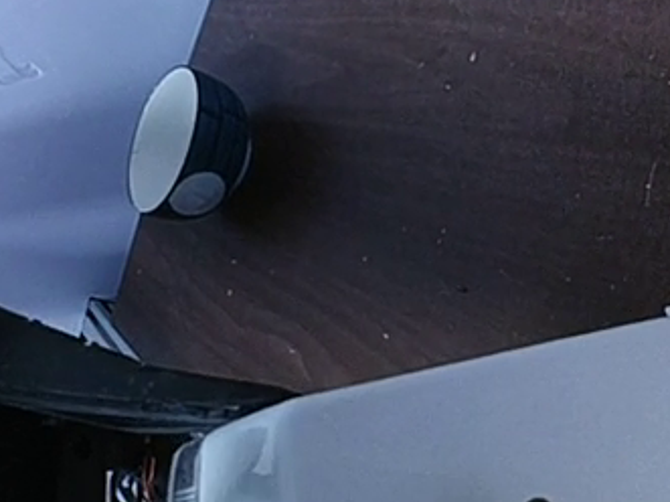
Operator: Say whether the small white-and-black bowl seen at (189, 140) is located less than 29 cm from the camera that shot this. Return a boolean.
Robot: false
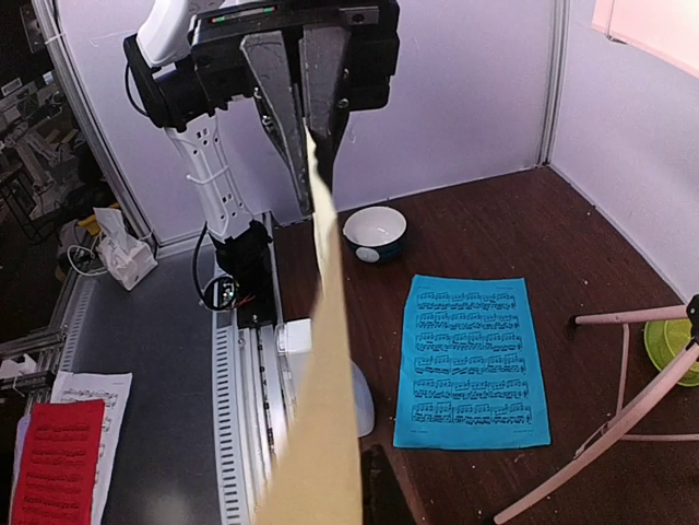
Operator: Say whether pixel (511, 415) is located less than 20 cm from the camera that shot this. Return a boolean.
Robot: false
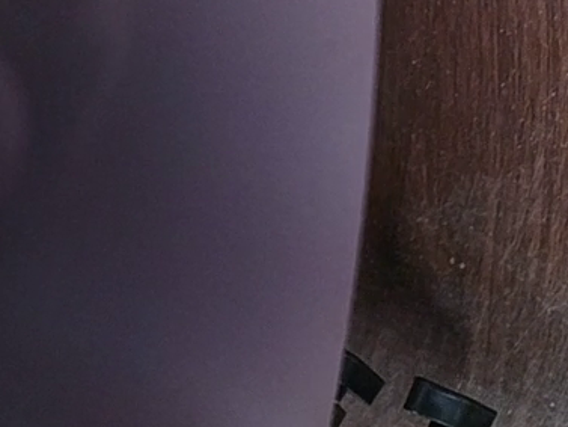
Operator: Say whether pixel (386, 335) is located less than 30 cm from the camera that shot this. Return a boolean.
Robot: true
